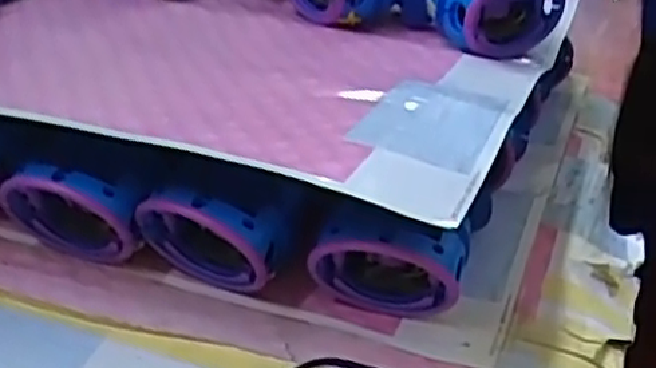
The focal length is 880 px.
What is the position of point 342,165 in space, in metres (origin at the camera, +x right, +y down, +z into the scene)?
(0.007, -0.009, 0.428)

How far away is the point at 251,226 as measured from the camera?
18.30 inches

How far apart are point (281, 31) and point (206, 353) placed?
260 mm

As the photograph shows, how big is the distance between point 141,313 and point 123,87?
0.418 feet

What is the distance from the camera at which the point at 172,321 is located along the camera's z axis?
0.471 m

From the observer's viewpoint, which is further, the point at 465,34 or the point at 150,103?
the point at 465,34

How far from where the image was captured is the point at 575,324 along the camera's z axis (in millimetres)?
491

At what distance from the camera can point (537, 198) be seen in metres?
0.562

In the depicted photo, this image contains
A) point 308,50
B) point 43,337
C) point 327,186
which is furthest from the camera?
point 308,50

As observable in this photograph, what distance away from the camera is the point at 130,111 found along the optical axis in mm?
475

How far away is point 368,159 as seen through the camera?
435 millimetres

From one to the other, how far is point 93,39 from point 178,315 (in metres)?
0.201

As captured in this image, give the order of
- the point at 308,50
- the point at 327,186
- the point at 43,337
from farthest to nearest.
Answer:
the point at 308,50 > the point at 43,337 > the point at 327,186

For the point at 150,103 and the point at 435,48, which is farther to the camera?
the point at 435,48

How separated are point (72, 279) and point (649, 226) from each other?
0.801 m

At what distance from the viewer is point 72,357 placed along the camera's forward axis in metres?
0.444

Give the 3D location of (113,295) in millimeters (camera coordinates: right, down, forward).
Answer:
(-118, 61, 490)

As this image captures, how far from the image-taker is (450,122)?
19.31 inches

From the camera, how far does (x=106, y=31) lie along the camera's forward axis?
585mm

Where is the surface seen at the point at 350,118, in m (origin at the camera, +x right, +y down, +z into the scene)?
(0.012, -0.036, 0.484)

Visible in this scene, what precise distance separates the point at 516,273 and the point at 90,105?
256 millimetres

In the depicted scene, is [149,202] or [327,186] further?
[149,202]

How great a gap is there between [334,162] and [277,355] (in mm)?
105
